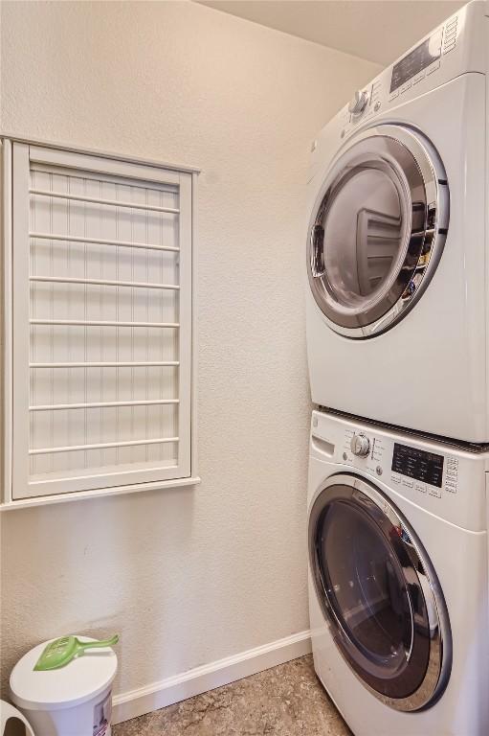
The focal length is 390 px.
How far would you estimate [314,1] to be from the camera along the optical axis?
54.8 inches

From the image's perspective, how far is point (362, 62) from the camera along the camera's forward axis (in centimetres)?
166

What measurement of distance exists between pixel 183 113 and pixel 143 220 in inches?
16.4

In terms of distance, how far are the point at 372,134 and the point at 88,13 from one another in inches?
39.1

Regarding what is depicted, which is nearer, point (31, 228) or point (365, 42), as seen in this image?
point (31, 228)

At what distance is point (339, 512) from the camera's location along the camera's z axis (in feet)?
4.17

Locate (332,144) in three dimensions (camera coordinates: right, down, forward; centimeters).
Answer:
(29, -74, 129)

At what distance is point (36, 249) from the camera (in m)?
1.22

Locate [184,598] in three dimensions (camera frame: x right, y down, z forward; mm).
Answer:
(-221, 844, 1431)

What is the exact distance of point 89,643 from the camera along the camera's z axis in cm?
122

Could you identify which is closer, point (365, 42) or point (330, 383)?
point (330, 383)

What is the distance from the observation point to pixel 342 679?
1286 mm

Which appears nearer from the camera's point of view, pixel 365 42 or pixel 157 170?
pixel 157 170

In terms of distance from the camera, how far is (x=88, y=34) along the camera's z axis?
1.25 meters

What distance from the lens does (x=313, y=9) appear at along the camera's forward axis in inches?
55.9

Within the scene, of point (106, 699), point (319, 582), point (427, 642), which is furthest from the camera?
point (319, 582)

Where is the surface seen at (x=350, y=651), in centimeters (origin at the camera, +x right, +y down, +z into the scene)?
(33, 88, 122)

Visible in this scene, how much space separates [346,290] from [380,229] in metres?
0.22

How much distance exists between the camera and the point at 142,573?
136 centimetres

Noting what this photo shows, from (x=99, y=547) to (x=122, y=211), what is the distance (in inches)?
44.4

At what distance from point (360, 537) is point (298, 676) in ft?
2.57

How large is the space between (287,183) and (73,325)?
38.7 inches

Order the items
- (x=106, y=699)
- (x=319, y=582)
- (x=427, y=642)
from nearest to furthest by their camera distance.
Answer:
(x=427, y=642) → (x=106, y=699) → (x=319, y=582)
